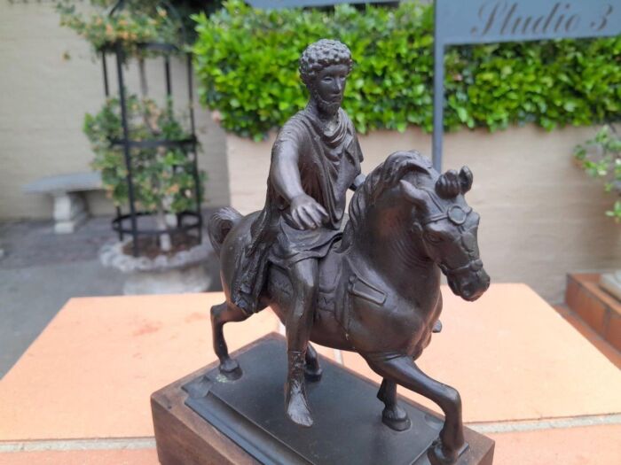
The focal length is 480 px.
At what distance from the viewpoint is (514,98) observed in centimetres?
283

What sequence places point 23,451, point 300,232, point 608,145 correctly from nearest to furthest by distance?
1. point 300,232
2. point 23,451
3. point 608,145

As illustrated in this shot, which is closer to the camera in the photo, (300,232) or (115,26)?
(300,232)

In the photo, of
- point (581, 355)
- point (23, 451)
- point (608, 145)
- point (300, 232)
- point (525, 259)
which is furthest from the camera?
point (525, 259)

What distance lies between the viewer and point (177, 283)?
342 centimetres

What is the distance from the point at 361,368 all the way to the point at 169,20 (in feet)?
8.35

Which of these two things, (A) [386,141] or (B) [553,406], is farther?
(A) [386,141]

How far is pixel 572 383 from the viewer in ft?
5.59

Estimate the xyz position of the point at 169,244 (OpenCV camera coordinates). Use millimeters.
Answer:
(-1022, 84, 3457)

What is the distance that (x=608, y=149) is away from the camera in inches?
108

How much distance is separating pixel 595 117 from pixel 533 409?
2149 millimetres

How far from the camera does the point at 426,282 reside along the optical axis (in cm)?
102

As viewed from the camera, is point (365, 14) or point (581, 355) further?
point (365, 14)

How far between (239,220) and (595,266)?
2.84m

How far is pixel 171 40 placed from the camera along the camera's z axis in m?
3.07

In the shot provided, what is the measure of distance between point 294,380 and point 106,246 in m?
2.82

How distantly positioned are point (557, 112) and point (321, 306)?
2509 millimetres

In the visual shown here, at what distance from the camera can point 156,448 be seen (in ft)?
4.77

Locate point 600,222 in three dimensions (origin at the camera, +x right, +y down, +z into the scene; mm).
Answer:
(1919, -65, 3150)

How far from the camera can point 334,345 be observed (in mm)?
1157

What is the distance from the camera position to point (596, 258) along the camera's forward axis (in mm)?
3205

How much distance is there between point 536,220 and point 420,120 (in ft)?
3.47

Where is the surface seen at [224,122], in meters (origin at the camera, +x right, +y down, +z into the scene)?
(-0.53, -0.67, 2.92)
